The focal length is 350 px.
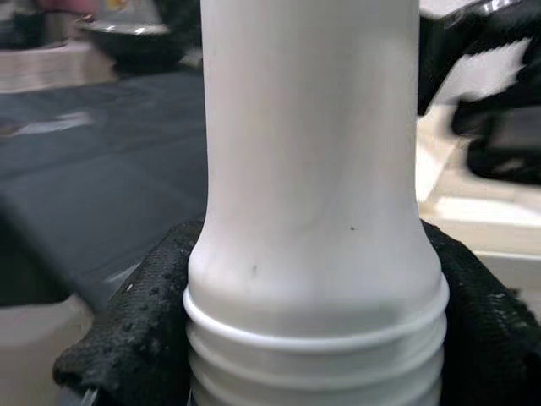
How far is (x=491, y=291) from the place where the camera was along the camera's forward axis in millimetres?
61

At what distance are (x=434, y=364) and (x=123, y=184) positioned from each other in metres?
0.375

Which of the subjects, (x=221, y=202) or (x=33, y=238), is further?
(x=33, y=238)

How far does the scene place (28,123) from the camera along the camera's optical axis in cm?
48.8

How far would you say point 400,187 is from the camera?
61mm

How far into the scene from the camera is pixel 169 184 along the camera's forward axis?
38.4 cm

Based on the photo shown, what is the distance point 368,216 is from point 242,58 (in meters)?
0.034

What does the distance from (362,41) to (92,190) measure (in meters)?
0.372

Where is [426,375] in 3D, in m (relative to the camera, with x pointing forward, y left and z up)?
(0.059, -0.026, -0.029)

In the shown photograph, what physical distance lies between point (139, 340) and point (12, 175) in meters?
0.423

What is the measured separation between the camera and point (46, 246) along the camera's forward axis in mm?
300

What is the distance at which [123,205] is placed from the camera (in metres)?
0.346

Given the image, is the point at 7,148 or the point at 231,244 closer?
the point at 231,244

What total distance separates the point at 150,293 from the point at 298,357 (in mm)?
28

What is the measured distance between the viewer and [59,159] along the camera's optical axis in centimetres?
41.1

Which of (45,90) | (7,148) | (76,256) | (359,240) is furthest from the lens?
(45,90)

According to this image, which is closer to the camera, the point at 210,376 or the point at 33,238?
the point at 210,376

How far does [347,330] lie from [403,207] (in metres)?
0.024

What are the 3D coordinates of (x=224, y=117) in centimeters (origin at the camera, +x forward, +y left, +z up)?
(6.1, 0.9, 1.6)

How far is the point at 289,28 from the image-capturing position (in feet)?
0.176

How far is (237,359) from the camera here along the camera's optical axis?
5.7cm

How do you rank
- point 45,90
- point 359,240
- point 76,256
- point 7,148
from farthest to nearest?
point 45,90, point 7,148, point 76,256, point 359,240

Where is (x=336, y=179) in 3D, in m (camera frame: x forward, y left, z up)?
(0.056, -0.010, 0.004)
